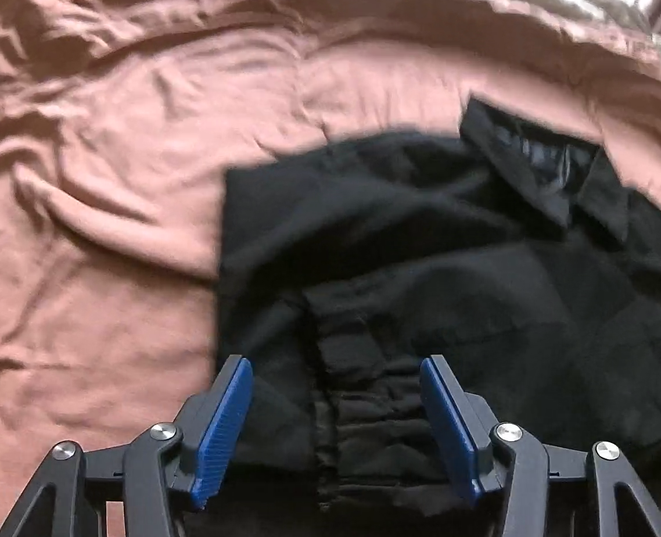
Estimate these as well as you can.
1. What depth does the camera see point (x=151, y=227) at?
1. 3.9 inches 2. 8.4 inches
2. 8.4 inches
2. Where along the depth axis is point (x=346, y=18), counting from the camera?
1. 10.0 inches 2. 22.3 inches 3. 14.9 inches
3. 14.9 inches
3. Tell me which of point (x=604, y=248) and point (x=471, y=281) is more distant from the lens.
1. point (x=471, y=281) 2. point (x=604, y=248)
2. point (x=604, y=248)
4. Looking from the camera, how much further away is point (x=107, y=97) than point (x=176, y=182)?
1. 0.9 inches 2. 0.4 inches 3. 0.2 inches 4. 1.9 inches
4. 1.9 inches
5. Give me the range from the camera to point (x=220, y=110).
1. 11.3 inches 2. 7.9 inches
1. 11.3 inches
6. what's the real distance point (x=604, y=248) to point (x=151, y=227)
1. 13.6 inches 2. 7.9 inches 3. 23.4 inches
1. 13.6 inches
